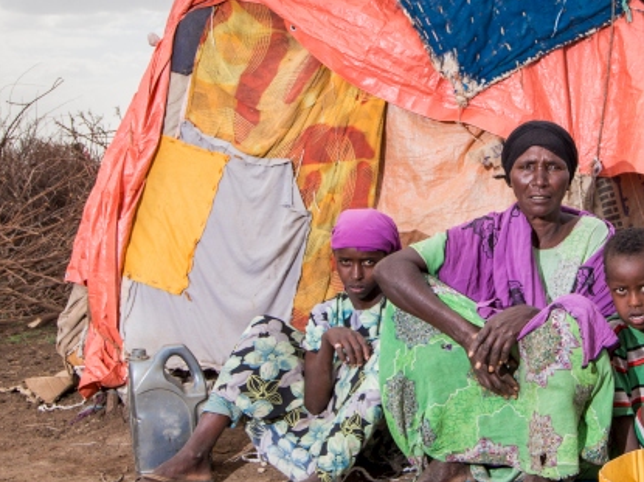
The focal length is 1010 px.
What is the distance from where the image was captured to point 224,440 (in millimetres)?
4093

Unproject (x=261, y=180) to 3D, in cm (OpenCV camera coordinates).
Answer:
(-26, -27, 460)

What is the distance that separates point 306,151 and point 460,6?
95 centimetres

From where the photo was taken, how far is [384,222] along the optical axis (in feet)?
11.1

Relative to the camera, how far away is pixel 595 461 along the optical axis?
2869 millimetres

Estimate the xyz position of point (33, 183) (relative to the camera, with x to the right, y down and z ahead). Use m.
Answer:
(-2.24, -0.46, 8.24)

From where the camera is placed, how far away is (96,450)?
13.5 feet

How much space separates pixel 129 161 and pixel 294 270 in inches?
36.0

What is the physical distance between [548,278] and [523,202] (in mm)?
254

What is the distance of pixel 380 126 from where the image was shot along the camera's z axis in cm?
455

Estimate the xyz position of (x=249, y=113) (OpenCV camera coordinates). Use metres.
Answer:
(-0.33, -0.58, 4.67)

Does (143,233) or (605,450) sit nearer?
(605,450)

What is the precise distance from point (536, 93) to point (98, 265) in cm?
210

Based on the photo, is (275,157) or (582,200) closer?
(582,200)

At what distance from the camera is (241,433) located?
4.20 meters

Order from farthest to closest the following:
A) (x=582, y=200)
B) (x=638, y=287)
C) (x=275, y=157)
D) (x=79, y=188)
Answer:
1. (x=79, y=188)
2. (x=275, y=157)
3. (x=582, y=200)
4. (x=638, y=287)

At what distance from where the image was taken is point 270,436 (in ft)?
11.2

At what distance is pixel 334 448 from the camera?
10.5 feet

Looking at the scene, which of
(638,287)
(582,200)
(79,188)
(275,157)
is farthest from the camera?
(79,188)

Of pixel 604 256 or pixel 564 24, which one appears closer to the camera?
pixel 604 256

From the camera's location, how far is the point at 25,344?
658 cm

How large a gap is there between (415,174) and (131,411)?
162cm

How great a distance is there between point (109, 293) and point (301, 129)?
113 centimetres
